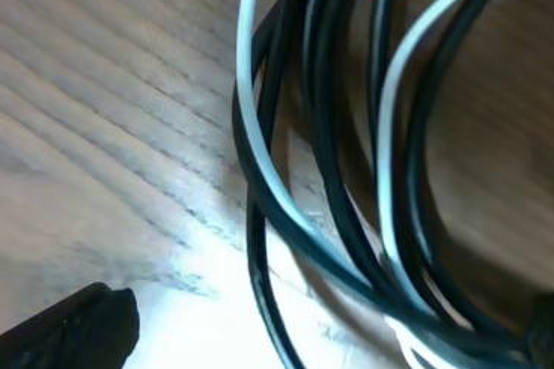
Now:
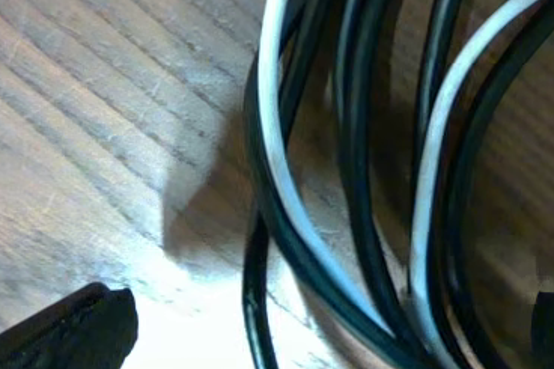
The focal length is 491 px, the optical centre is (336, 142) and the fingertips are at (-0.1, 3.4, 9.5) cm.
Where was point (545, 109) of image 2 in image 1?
[479, 91]
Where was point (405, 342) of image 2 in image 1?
[387, 296]
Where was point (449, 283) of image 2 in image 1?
[418, 244]
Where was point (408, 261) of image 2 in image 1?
[382, 229]
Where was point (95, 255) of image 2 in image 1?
[127, 257]
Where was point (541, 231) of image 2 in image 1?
[489, 192]
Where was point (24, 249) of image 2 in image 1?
[68, 259]
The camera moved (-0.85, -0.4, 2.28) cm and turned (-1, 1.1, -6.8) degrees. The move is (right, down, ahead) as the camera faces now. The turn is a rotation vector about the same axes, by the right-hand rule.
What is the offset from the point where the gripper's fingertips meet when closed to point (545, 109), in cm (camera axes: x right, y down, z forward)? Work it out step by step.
In image 1: (479, 91)
Lens distortion: small
Without the rotation = (479, 91) rotated by (1, -1.1, 6.8) degrees = (475, 99)
Disparity in x = 475 - 545 = -70 px
Pixels from centre = 475 - 336 = 139 px
Depth = (focal length × move right - pixels from centre × move ahead) / disparity = (491 × (-0.85) - 139 × 2.28) / (-70) = (-417.35 - 316.92) / (-70) = -734.27 / (-70) = 10.5 cm
Right of the camera = (x - centre x) × depth / focal length = (545 - 336) × 10.5 / 491 = 4.5 cm
Down from the camera = (y - centre y) × depth / focal length = (109 - 142) × 10.5 / 491 = -0.7 cm
From the fingertips = (right, down, depth) - fingertips = (4.5, -0.7, 10.5) - (-0.1, 3.4, 9.5) = (4.6, -4.1, 1.0) cm
Between the fingers? no
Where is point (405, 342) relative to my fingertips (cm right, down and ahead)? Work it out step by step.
In image 1: (387, 296)
Lens distortion: small
Without the rotation = (387, 296) rotated by (1, -1.1, 6.8) degrees = (359, 291)
Disparity in y = 291 - 342 = -51 px
Pixels from centre = 291 - 142 = 149 px
Depth = (focal length × move down - pixels from centre × move ahead) / disparity = (491 × (-0.4) - 149 × 2.28) / (-51) = (-196.4 - 339.72) / (-51) = -536.12 / (-51) = 10.5 cm
Right of the camera = (x - centre x) × depth / focal length = (405 - 336) × 10.5 / 491 = 1.5 cm
Down from the camera = (y - centre y) × depth / focal length = (342 - 142) × 10.5 / 491 = 4.3 cm
From the fingertips = (right, down, depth) - fingertips = (1.5, 4.3, 10.5) - (-0.1, 3.4, 9.5) = (1.6, 0.9, 1.0) cm
Between the fingers? maybe
